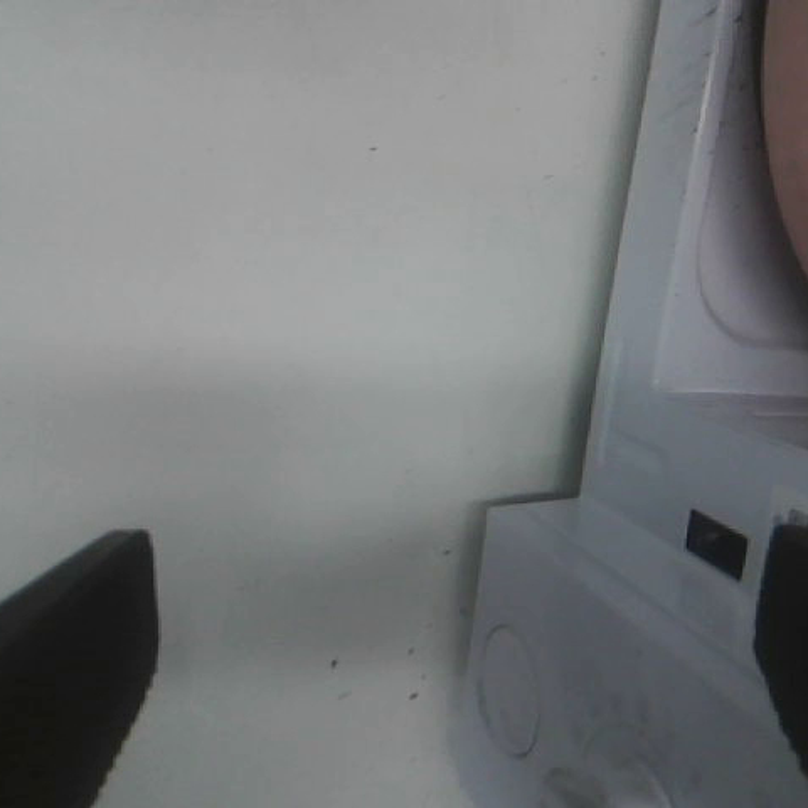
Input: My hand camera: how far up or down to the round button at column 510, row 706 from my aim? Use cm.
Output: About 11cm down.
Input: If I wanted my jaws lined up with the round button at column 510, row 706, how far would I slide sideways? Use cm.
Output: 2cm right, more or less.
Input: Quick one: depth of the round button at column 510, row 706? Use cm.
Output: 25cm.
